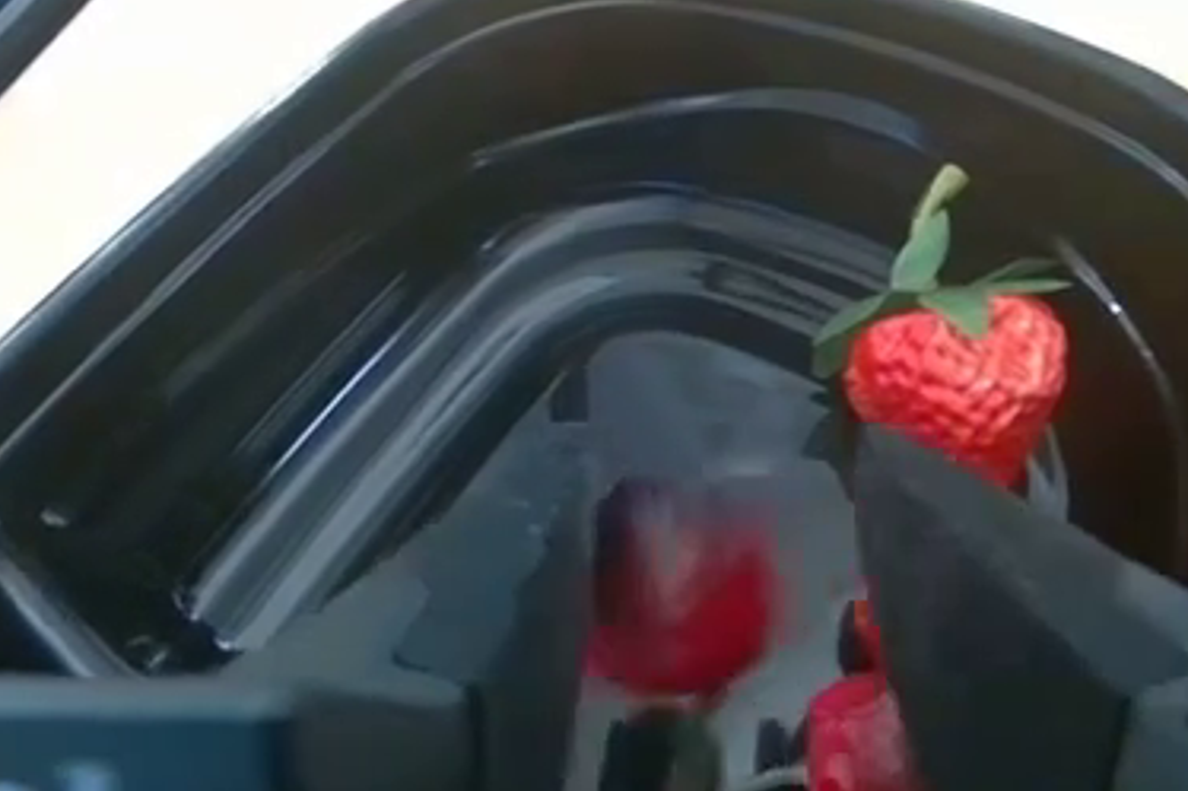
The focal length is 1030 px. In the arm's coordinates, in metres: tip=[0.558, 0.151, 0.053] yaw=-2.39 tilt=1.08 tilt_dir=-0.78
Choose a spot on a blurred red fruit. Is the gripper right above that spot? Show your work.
Blurred red fruit: pixel (675, 592)
Going straight down, the gripper lands at: (731, 701)
Offset right in the picture ≈ -0.008 m
Offset up in the picture ≈ 0.017 m
Picture right, in the arm's axes = (cos(yaw), sin(yaw)) = (cos(-2.39), sin(-2.39)) = (-0.731, -0.683)
Picture up, in the arm's axes = (-sin(yaw), cos(yaw)) = (0.683, -0.731)
Move = offset right × picture right + offset up × picture up = -0.008 × (-0.731, -0.683) + 0.017 × (0.683, -0.731) = (0.017, -0.007) m
Target = tip + move = (0.558, 0.151) + (0.017, -0.007) = (0.575, 0.144) m
Length of the move = √(0.017² + (-0.007)²) = 0.018 m
Lined up (within 0.02 m)? 0.018 < 0.02, so yes
